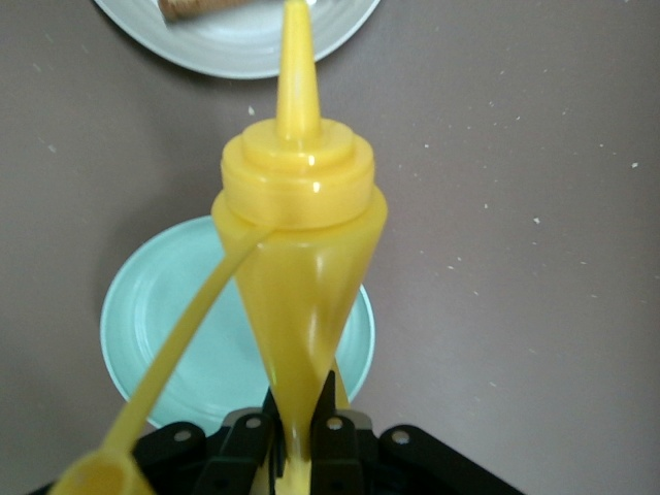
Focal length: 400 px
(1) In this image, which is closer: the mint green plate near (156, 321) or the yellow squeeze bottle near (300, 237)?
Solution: the yellow squeeze bottle
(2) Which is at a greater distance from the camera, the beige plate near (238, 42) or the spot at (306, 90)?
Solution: the beige plate near (238, 42)
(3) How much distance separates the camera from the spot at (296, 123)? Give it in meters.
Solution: 0.096 m
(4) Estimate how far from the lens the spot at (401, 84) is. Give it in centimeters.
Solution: 27.7 cm
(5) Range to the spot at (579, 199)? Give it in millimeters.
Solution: 320 mm
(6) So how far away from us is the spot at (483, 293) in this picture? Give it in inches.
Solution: 13.3 in
